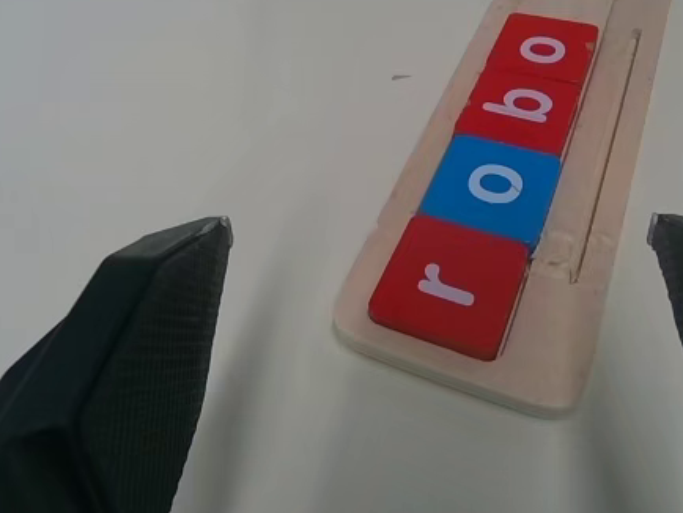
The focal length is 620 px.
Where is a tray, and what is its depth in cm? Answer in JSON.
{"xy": [614, 188], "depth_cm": 15.6}
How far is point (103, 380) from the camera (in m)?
0.061
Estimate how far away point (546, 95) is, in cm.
17.4
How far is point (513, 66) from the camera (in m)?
0.184
